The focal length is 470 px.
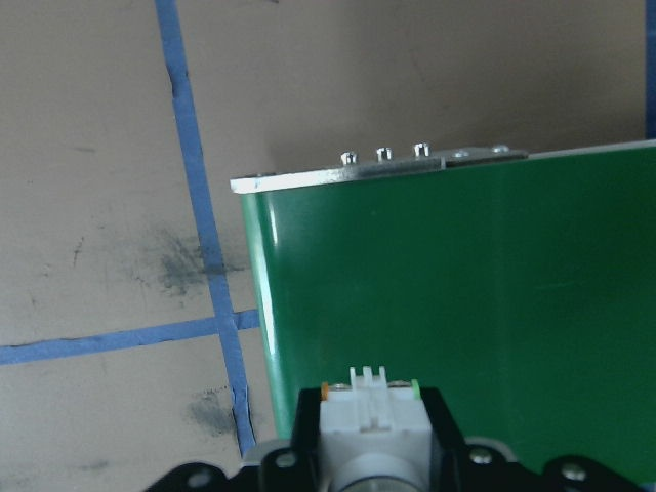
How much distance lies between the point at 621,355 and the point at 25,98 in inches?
11.89

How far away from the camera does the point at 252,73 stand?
0.778ft

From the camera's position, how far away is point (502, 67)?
0.793 feet

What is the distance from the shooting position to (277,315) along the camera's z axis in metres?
0.188

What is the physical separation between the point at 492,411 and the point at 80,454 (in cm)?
23.3

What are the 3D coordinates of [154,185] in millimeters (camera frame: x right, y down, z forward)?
(-93, -30, 246)

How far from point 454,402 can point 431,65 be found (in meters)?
0.162

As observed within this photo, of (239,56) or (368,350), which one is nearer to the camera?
(368,350)

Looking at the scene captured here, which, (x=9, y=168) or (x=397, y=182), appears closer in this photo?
(x=397, y=182)

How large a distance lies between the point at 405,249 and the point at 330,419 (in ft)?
0.250

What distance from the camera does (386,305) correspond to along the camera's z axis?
190 mm

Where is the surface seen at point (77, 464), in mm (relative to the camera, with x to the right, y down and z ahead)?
(-150, 130, 276)

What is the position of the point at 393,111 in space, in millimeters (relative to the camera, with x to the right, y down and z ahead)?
(30, -68, 244)

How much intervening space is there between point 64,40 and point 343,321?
0.633 feet

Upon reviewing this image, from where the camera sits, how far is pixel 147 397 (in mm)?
270

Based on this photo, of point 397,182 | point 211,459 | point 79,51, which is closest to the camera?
point 397,182

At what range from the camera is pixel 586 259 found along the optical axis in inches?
7.49

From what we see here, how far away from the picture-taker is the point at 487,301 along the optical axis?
192 millimetres

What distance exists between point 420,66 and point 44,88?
0.188 metres

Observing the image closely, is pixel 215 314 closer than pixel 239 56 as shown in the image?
No

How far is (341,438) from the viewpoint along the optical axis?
0.128m

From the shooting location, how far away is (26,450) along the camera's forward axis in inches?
10.75

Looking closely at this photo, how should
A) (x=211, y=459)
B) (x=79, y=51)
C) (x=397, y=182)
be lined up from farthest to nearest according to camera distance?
(x=211, y=459) > (x=79, y=51) > (x=397, y=182)
